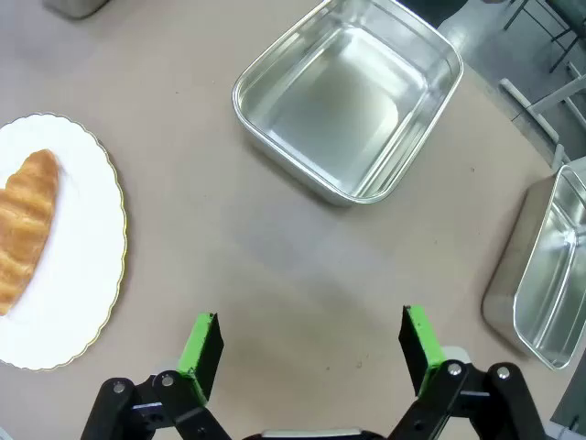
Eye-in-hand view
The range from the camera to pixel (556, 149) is 1.395 metres.
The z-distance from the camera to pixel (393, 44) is 0.273 metres.
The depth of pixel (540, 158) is 0.302 metres.
